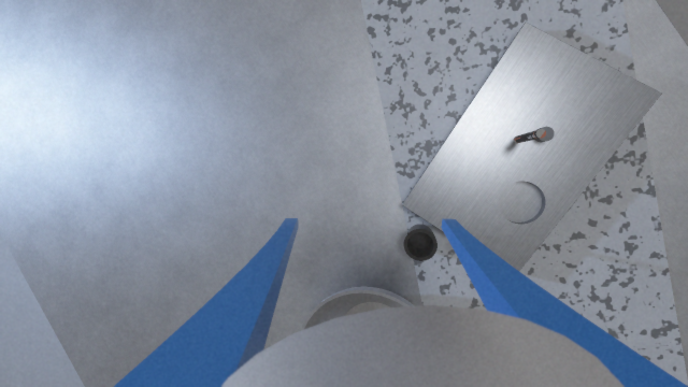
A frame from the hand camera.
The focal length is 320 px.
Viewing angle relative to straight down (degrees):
14
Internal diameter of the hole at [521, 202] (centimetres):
4.4
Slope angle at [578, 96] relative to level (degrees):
0
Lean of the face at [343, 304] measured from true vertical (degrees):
44
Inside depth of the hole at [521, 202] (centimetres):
1.0
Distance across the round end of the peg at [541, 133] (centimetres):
0.7
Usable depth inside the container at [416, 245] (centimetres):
3.2
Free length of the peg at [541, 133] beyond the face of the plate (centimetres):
6.6
